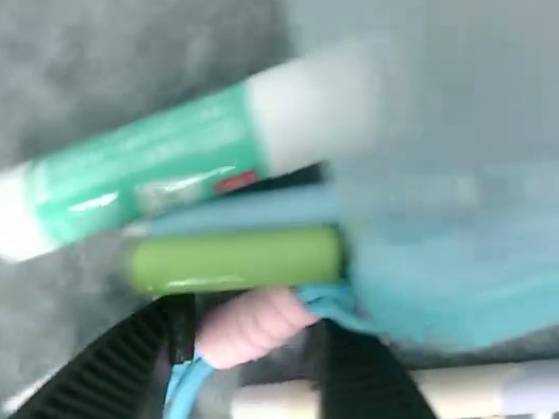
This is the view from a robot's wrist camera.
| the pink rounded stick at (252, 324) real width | 16 millimeters |
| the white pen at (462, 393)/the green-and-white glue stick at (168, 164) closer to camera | the green-and-white glue stick |
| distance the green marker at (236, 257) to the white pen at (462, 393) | 70 millimeters |
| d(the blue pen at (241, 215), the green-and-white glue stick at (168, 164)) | 22 millimeters |
